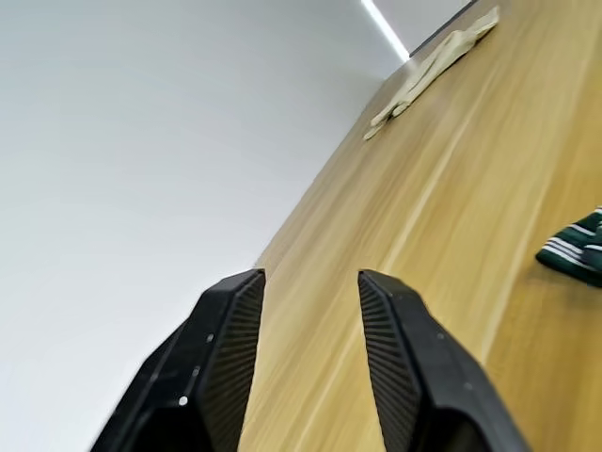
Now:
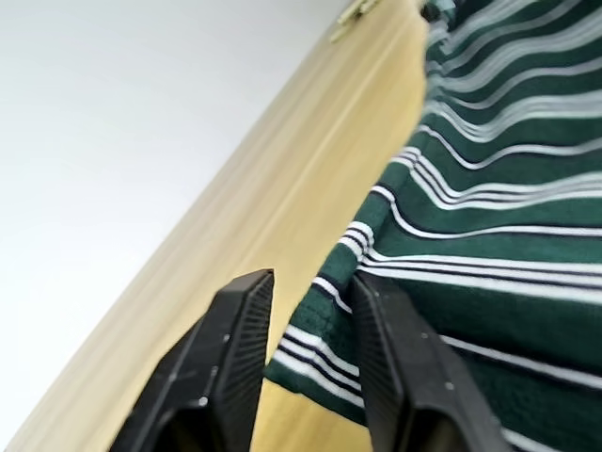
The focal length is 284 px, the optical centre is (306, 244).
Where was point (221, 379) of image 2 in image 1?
on the gripper
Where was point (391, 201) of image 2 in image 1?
moved
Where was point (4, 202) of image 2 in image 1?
[79, 321]
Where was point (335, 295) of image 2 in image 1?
moved
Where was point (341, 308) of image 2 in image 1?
moved
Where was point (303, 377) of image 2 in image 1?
moved
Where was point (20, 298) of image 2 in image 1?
[84, 417]
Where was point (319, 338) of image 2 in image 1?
moved
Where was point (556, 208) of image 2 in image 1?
out of view
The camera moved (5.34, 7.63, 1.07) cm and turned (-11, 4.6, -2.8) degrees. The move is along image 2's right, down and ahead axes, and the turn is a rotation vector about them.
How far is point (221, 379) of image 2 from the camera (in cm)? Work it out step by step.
Same point in image 1: it moves with the camera, so can't triangulate
Estimated depth ~ 5.4 cm
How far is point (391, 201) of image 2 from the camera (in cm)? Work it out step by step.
Same point in image 1: it moved, so can't triangulate
Estimated depth ~ 10.9 cm
